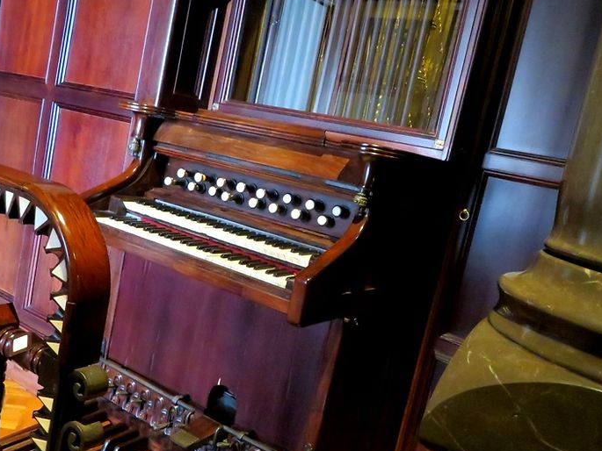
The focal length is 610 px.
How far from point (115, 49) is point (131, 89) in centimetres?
20

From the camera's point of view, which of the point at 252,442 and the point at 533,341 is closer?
the point at 533,341

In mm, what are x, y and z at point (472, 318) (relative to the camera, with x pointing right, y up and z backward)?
(611, -334, -2263)

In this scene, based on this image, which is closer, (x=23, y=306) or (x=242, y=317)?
(x=242, y=317)

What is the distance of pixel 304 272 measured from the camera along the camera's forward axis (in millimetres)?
1646

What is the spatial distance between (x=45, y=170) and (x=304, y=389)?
1616mm

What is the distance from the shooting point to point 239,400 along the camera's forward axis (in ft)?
7.28

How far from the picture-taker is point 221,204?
218 centimetres

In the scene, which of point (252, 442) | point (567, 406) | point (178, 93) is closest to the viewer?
point (567, 406)

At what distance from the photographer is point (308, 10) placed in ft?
8.08

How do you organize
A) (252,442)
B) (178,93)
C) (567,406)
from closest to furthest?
(567,406) → (252,442) → (178,93)

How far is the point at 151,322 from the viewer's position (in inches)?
95.2

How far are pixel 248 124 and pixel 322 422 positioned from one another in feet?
3.31

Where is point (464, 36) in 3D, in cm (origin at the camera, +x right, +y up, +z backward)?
(53, 62, -207)

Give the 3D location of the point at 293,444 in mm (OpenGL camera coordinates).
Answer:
(-29, -747, -2089)

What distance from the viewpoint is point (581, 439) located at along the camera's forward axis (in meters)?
0.74

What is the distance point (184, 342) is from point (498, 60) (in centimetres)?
152

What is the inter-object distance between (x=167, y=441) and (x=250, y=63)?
1530 millimetres

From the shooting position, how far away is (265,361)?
2167mm

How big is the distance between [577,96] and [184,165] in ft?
4.47

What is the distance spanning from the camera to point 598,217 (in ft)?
2.62

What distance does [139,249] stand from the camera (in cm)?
194

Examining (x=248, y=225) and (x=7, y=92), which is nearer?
(x=248, y=225)
